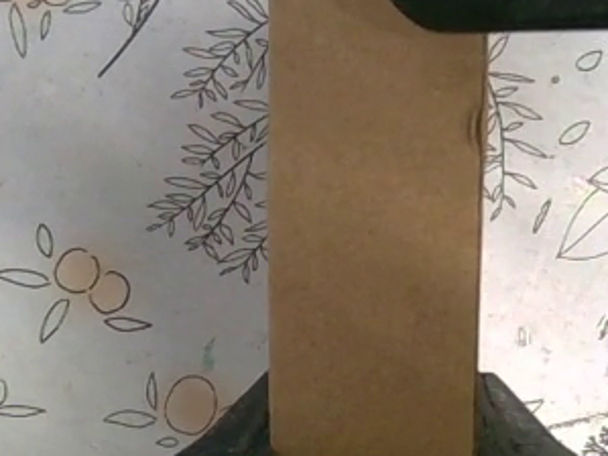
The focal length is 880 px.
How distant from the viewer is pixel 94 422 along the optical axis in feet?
0.621

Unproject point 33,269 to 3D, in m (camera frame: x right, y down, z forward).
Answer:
(-0.055, 0.009, 0.188)

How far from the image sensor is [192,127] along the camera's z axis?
186 mm

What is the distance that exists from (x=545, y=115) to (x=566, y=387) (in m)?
0.059

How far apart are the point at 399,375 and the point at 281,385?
1.3 centimetres

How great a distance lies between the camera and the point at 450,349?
0.097 metres

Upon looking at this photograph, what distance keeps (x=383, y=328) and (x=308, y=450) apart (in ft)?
0.054

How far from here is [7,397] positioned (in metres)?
0.190

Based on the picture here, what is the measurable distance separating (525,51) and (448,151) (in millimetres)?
97

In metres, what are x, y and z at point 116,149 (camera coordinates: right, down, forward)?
(-0.038, -0.016, 0.187)

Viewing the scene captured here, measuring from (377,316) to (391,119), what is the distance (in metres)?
0.022

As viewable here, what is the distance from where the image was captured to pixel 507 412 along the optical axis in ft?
0.376

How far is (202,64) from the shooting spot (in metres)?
0.185

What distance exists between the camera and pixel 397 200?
0.317 feet

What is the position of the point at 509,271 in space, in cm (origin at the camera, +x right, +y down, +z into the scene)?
(4.4, 0.9, 18.5)

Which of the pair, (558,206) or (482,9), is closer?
(482,9)

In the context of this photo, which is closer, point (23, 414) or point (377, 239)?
point (377, 239)

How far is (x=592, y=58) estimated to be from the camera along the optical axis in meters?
0.183

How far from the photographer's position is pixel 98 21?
7.31 inches

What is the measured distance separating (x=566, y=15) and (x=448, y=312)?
0.035m
